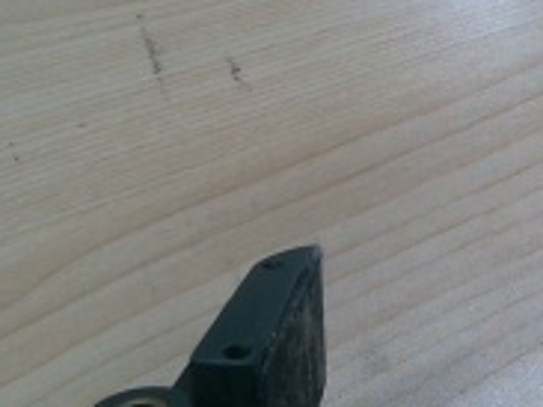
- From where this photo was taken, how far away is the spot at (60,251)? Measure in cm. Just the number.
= 17.0
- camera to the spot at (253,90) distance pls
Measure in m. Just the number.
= 0.193
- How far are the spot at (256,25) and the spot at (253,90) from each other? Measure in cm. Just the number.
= 2.8
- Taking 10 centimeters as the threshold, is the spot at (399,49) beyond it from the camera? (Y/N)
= Y.
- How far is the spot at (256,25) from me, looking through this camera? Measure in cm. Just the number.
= 21.0
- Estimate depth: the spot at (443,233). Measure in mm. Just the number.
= 154
